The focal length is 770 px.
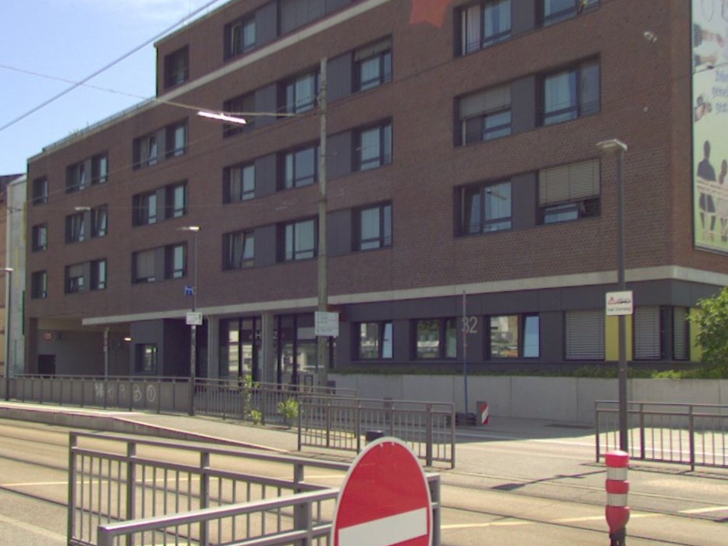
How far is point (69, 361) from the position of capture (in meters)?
49.1

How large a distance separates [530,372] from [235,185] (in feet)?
54.6

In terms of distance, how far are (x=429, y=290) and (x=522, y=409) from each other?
558 cm

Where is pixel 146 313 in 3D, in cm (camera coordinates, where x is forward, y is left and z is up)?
(3785, 1092, -195)

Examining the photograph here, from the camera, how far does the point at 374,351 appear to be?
28.3 m

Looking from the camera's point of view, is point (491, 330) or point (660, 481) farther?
point (491, 330)

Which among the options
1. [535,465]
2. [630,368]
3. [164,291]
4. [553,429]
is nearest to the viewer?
[535,465]

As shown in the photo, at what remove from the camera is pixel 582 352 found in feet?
74.7

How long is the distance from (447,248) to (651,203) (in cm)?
660

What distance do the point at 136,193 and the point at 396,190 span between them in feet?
56.2

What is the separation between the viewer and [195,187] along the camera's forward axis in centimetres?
3582

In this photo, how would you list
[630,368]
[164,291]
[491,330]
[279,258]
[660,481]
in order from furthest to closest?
[164,291], [279,258], [491,330], [630,368], [660,481]

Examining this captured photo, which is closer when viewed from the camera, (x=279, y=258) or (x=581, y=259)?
(x=581, y=259)

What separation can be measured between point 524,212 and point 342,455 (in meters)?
13.1

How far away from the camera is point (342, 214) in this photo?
29444 mm

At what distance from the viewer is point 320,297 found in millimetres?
29773

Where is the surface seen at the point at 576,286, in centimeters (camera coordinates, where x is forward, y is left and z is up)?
(2284, -598, -39)

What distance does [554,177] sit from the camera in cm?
2387

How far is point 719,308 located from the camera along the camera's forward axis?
20.9 meters

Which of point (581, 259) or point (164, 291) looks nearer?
point (581, 259)

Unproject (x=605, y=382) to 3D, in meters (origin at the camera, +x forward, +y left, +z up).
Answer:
(20.88, -6.26, -2.84)

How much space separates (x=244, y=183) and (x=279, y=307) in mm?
6429

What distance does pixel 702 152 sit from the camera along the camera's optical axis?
22907 mm
